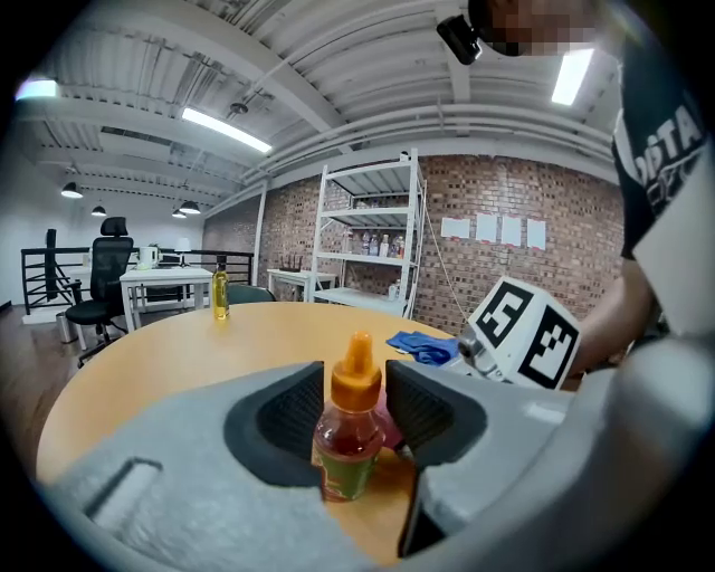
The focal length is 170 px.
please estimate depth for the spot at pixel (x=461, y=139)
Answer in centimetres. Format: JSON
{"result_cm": 145.6}
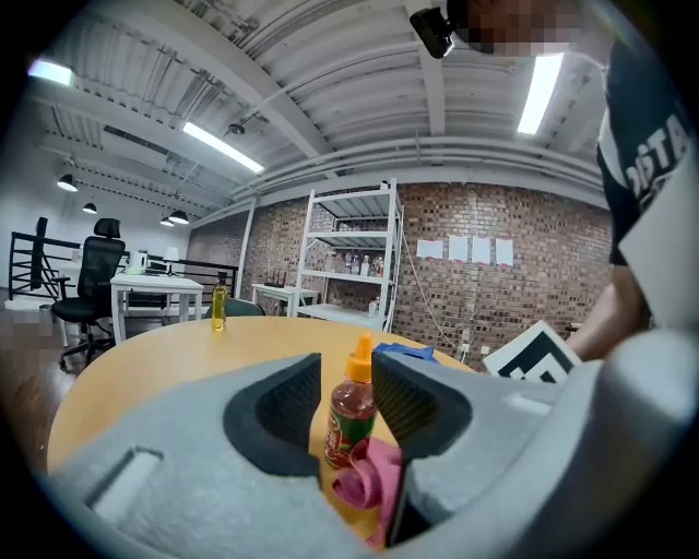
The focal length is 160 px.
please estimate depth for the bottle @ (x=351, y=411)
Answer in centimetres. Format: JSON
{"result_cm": 13.6}
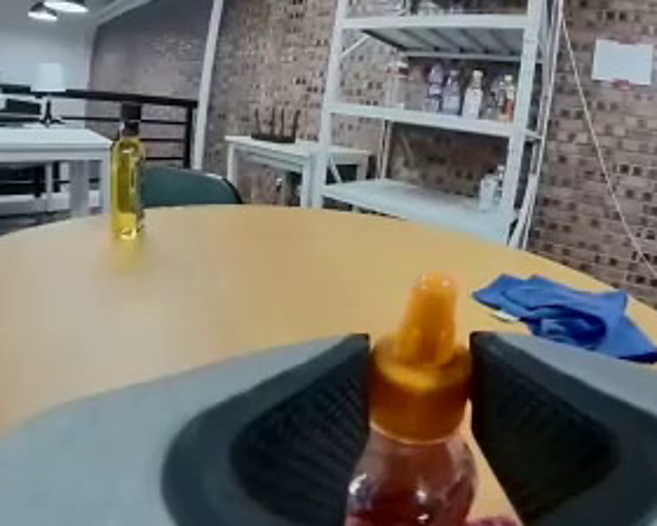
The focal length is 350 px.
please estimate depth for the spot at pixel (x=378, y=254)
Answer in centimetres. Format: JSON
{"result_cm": 60.8}
